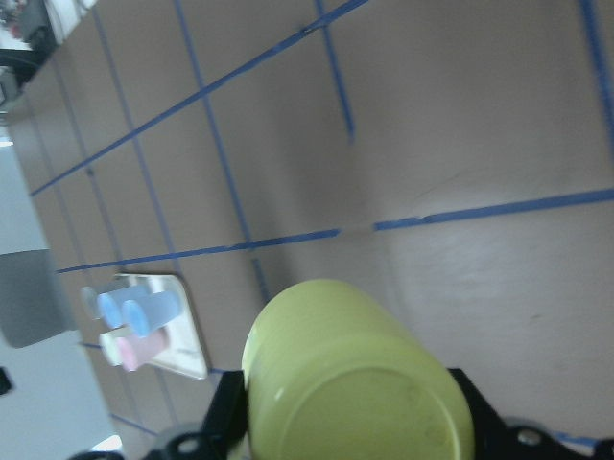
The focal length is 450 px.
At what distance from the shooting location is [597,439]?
0.422 metres

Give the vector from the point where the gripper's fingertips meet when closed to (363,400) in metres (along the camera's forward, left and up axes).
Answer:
(-0.053, -0.001, 0.017)

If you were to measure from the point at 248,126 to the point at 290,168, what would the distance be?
91 mm

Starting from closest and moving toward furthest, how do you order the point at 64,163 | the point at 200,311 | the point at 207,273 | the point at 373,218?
1. the point at 373,218
2. the point at 207,273
3. the point at 200,311
4. the point at 64,163

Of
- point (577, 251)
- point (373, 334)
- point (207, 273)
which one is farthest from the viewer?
point (207, 273)

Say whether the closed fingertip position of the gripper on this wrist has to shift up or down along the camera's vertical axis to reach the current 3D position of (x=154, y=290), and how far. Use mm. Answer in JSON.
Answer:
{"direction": "down", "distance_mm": 71}

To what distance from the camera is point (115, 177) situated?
36.46 inches

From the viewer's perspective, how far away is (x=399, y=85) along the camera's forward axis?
1.499 feet

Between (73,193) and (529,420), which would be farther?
(73,193)

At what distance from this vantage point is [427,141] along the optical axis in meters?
0.454

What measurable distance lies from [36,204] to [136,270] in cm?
55.5

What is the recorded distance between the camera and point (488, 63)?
39.6 cm

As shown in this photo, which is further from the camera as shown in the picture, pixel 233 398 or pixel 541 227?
pixel 541 227

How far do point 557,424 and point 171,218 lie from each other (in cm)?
66.7

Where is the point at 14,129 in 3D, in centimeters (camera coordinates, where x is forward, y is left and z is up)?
(125.8, 83.3, 28.4)

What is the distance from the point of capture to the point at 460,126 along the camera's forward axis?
0.427m

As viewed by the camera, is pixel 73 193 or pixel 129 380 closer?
pixel 73 193

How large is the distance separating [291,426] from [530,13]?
0.389 m

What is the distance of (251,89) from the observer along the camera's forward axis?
59.7cm

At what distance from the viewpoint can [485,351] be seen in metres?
0.475

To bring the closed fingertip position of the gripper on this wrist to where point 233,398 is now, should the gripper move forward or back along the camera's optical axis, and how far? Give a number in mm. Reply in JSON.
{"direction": "back", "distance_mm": 27}

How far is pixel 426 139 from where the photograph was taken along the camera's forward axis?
1.490 ft

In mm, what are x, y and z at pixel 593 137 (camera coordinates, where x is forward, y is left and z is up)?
(359, -230, 75)

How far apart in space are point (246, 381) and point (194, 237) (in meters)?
0.673

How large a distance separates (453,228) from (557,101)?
5.96 inches

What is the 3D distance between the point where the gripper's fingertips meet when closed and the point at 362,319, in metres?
0.045

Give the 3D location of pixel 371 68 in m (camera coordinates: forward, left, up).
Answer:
(0.472, -0.066, 0.171)
